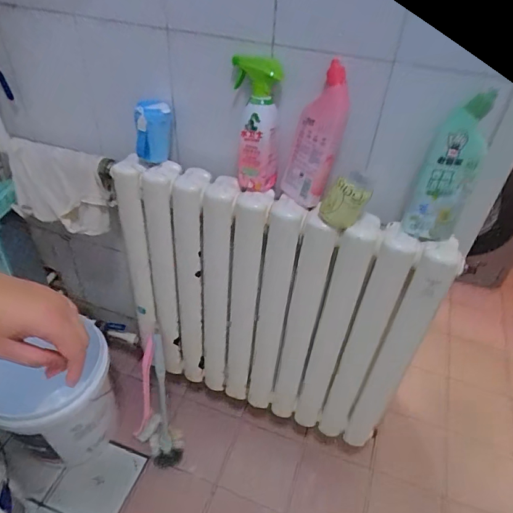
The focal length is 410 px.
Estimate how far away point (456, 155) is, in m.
0.638
